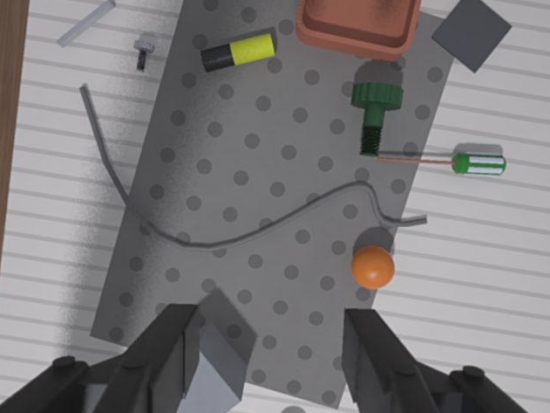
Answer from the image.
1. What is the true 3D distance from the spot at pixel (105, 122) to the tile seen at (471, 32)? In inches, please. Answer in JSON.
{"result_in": 15.0}
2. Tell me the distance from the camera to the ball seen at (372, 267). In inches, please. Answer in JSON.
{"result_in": 14.9}
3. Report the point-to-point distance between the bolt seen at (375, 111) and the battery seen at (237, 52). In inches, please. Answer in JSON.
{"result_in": 5.6}
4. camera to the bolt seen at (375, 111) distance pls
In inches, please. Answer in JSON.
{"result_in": 14.8}
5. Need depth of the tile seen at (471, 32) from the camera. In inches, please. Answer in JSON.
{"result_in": 15.7}
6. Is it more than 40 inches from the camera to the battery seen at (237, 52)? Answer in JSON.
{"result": false}
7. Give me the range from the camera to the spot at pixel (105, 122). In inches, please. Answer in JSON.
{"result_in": 16.4}
